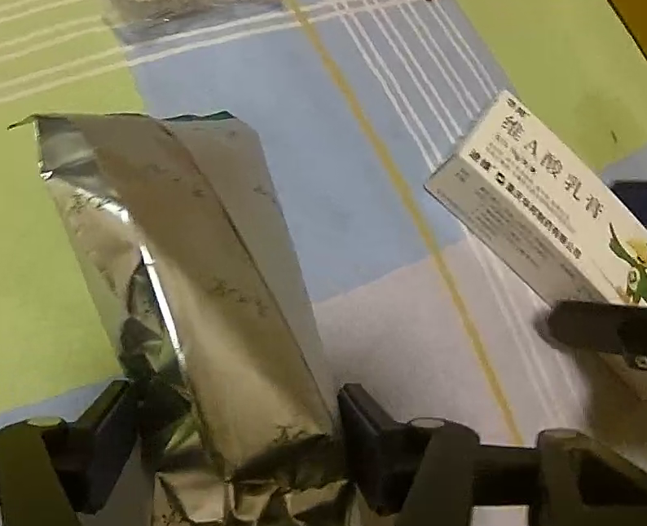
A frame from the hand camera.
What's the front-to-back distance from the point at (212, 406) to the point at (376, 148), relative to the camera in meters? -> ~0.103 metres
How far is the point at (376, 148) to the point at (564, 352) in meters? -> ~0.102 metres
In terms of depth, which comes first from the camera: the point at (564, 352) or the point at (60, 111)? -> The point at (60, 111)
Compute the norm of the vector from the point at (212, 406) to the point at (319, 35). Use meters. -> ~0.160 metres
